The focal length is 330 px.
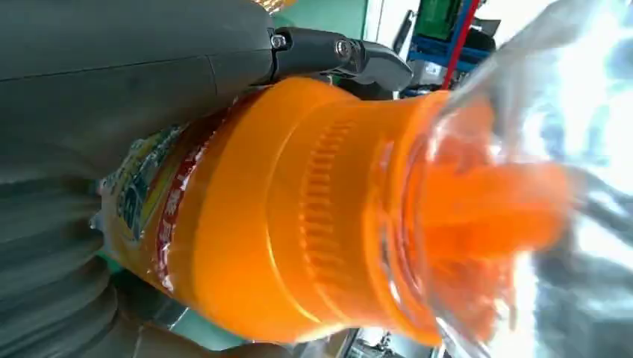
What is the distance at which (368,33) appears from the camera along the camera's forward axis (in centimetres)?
83.9

